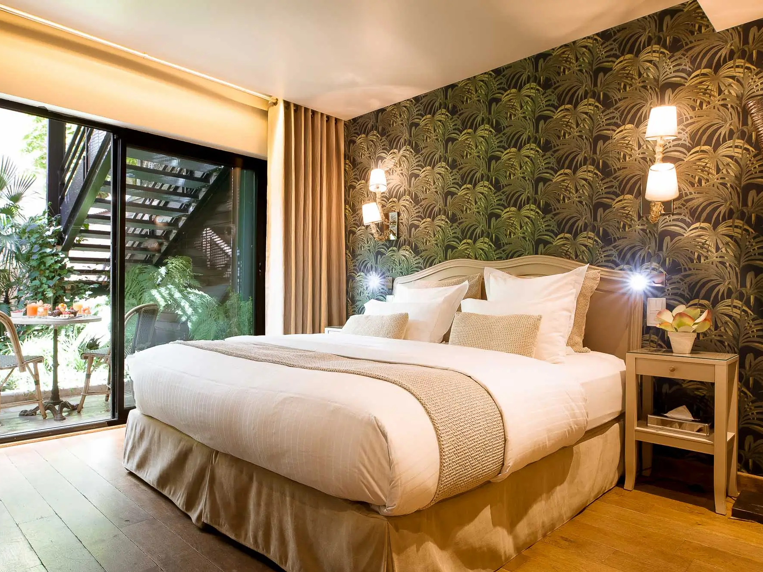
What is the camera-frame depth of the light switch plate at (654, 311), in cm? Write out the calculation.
Opposite edges: (655, 297), (655, 326)
True span across the view: about 15.8 cm
Apparent span = 326 - 297 = 29 px
Focal length: about 510 px
Depth = focal length * true span / apparent span = 510 * 15.8 / 29 = 277.9 cm
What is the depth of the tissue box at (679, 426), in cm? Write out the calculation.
Opposite edges: (646, 420), (710, 431)
True span across the view: about 31.7 cm
Apparent span = sqrt((710 - 646)^2 + (431 - 420)^2) = 65 px
Depth = focal length * true span / apparent span = 510 * 31.7 / 65 = 248.7 cm
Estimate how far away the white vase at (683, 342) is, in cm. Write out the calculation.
Opposite edges: (667, 334), (697, 334)
True span across the view: about 14.6 cm
Apparent span = 697 - 667 = 30 px
Depth = focal length * true span / apparent span = 510 * 14.6 / 30 = 248.2 cm
